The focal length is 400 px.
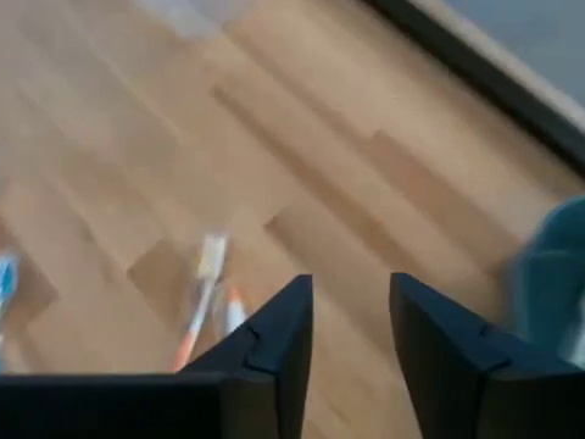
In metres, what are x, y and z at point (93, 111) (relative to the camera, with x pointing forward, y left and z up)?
(0.320, 0.157, 0.085)

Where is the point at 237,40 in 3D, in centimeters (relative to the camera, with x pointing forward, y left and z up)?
(32.4, 4.5, 14.6)

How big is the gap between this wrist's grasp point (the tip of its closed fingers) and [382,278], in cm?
15.7

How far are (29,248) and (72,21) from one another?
19.8 centimetres

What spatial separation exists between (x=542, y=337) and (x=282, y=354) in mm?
225

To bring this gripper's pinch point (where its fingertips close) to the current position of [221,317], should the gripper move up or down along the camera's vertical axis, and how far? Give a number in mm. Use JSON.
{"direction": "down", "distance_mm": 46}

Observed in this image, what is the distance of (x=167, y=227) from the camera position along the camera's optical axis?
28.6 cm

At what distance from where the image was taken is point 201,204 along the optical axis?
28.8 cm

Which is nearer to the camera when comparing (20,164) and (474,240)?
(474,240)

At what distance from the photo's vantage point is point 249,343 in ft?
0.219

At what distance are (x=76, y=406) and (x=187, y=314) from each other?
24.2 centimetres

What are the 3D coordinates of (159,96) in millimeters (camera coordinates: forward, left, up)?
(317, 105, 97)

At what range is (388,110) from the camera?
291 mm

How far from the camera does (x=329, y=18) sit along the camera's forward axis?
31.9 cm

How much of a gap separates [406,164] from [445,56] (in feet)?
0.297

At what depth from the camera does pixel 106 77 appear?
0.328 m

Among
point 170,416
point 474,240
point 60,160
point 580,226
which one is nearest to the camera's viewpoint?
point 170,416

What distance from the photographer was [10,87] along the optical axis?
1.102 ft

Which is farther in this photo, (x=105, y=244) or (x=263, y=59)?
(x=263, y=59)

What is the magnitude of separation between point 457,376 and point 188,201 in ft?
0.823

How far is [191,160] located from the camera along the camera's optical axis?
29.9 centimetres

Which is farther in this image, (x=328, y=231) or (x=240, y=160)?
(x=240, y=160)

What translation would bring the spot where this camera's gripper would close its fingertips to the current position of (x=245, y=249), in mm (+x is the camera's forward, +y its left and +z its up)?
(167, 50, -2)

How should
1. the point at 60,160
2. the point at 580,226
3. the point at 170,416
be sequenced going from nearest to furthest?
the point at 170,416, the point at 580,226, the point at 60,160

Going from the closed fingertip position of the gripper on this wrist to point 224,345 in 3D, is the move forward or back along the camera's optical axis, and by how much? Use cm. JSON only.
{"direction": "back", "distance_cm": 4.2}

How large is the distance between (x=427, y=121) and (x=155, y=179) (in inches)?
8.07

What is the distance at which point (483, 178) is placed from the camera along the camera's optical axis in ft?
0.878
